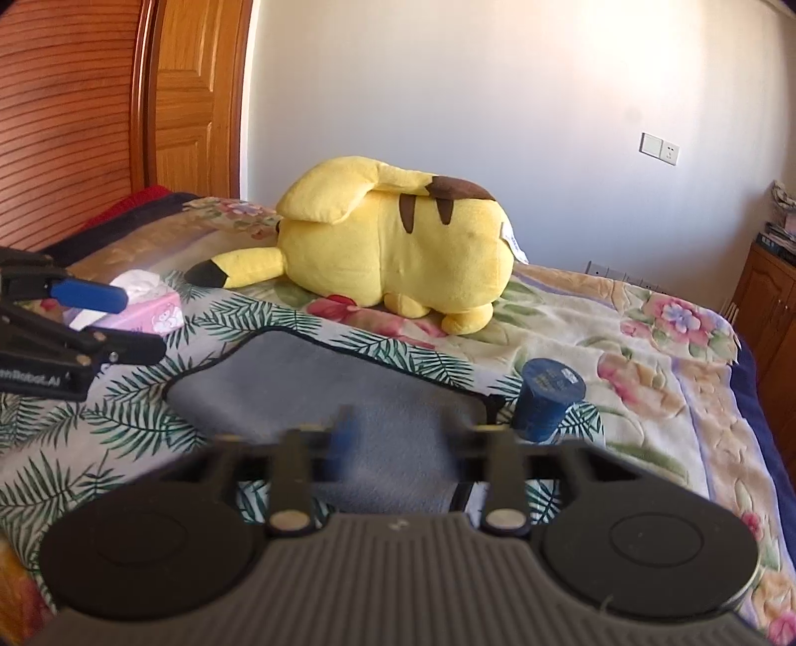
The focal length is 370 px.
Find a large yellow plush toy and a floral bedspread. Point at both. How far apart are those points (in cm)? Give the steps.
Large yellow plush toy: pixel (371, 232), depth ≈ 51.8 cm
Floral bedspread: pixel (653, 357), depth ≈ 51.8 cm
Gap in the image plane ≈ 50.7 cm
Depth gap = 51.8 - 51.8 = 0.0 cm
Distance = √(gap in the image plane² + depth gap²) = √(50.7² + 0.0²) = 50.7 cm
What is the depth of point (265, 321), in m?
0.457
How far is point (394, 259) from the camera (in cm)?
51.9
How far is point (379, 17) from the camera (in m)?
1.120
